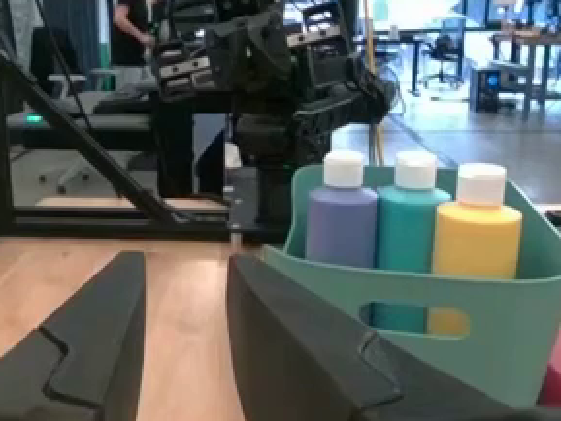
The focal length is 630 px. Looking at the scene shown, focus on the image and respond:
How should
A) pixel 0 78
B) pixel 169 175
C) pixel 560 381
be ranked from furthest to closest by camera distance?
pixel 169 175
pixel 0 78
pixel 560 381

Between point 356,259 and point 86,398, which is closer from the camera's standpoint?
point 86,398

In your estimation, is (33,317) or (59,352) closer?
(59,352)

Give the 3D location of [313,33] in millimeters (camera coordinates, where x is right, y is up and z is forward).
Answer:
(29, 170, 619)

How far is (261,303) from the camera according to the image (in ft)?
0.29

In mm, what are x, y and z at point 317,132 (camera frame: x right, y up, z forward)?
(39, 91, 759)

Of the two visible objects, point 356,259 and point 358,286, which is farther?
point 356,259

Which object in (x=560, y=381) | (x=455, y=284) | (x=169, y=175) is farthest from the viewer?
(x=169, y=175)

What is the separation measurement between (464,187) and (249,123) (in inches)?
13.57

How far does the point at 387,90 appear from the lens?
93.7 cm

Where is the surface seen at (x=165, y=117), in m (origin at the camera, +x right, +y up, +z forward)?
(-0.232, 0.188, 1.251)

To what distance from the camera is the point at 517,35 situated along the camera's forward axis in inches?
221.97

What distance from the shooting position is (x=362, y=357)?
0.07m

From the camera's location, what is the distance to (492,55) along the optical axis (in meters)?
5.81

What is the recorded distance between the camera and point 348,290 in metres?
0.39

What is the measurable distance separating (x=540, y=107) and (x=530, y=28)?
720 millimetres

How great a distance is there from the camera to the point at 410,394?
66mm

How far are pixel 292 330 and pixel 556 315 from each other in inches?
13.98

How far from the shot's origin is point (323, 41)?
24.68 inches

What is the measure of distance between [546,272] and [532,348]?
0.06 metres

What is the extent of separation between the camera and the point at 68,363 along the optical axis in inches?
2.48

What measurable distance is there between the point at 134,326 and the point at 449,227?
0.38m

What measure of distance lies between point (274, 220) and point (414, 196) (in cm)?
32.5
